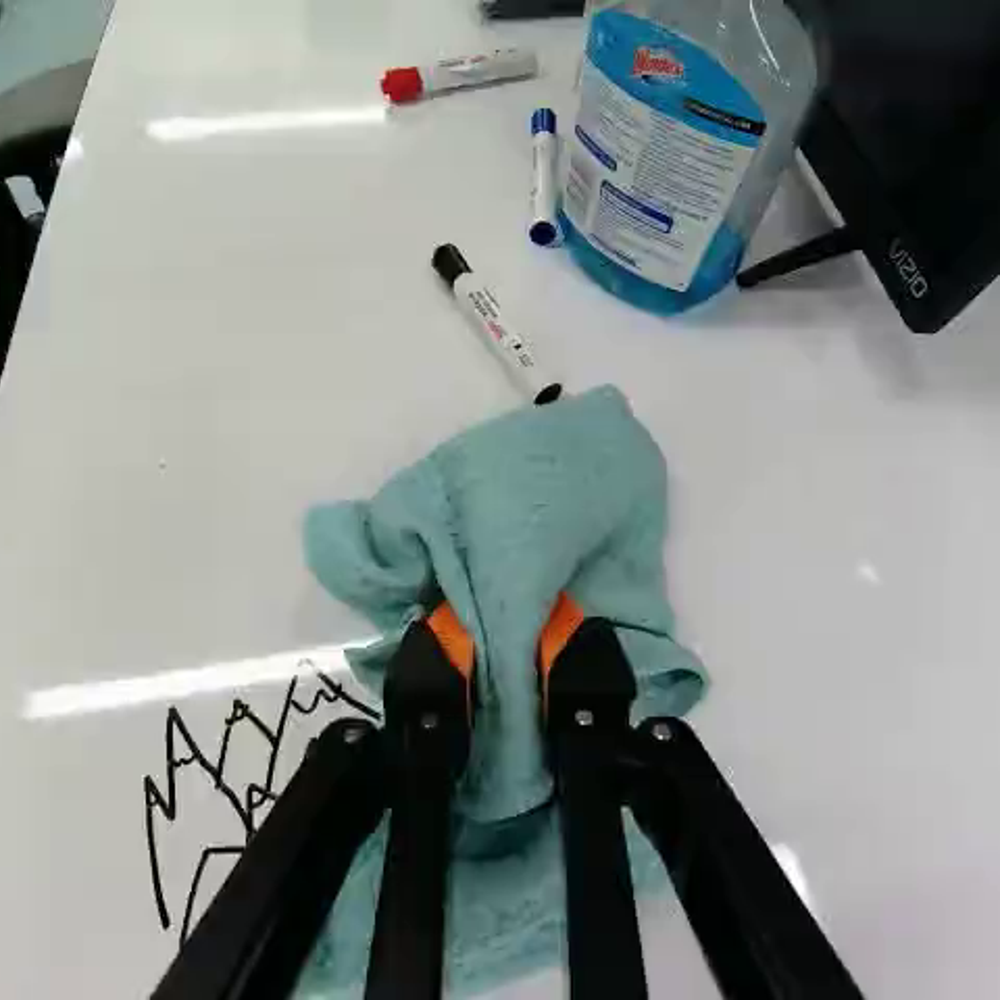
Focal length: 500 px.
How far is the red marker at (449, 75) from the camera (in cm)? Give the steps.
Physical size ≈ 12.3 cm
Endpoints: (381, 89), (537, 57)
Apparent size = sqrt((537 - 381)^2 + (89 - 57)^2) = 159 px
Depth = focal length * physical size / apparent size = 500 * 12.3 / 159 = 38.7 cm
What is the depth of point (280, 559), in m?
0.228
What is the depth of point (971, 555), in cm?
23.5
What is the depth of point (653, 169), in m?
0.229
